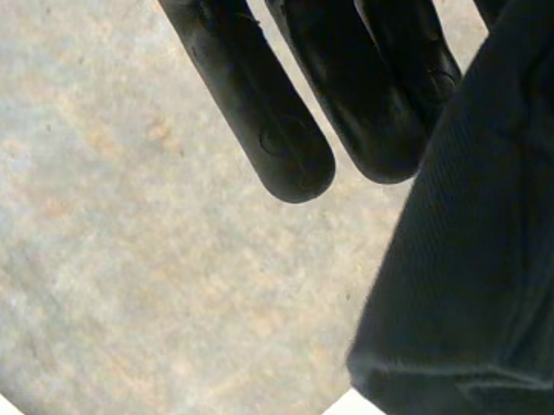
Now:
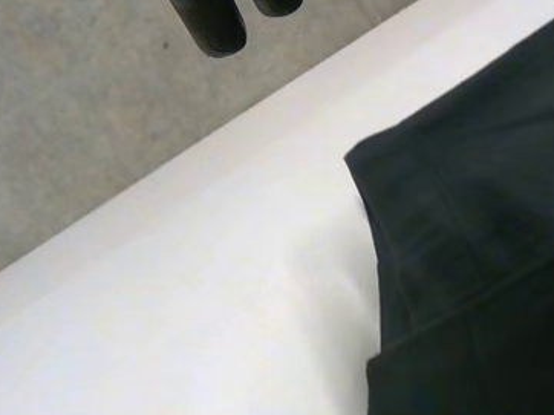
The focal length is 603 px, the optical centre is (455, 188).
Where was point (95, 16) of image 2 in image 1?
[300, 285]
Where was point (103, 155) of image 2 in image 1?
[307, 388]
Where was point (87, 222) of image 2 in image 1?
out of view
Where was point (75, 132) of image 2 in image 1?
[288, 374]
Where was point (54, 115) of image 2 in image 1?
[274, 363]
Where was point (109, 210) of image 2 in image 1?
out of view
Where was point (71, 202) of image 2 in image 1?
out of view
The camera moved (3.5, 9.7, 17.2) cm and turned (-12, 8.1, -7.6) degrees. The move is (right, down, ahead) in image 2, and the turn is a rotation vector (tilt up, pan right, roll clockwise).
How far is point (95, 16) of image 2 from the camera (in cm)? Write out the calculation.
In image 1: (300, 285)
Lens distortion: small
With the camera's turn undone = (300, 285) rotated by (12, -8.1, 7.6) degrees = (203, 132)
Parallax in y = 132 - 16 = 116 px
Pixels from centre = 132 - 188 = -56 px
Depth = (focal length · move down - pixels from centre · move ahead) / parallax = (603 · 9.7 - (-56) · 17.2) / 116 = (5849.1 - (-963.2)) / 116 = 6812.3 / 116 = 58.7 cm
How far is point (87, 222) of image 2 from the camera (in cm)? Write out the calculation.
In image 1: out of view, so can't triangulate
Depth ≈ 59.5 cm
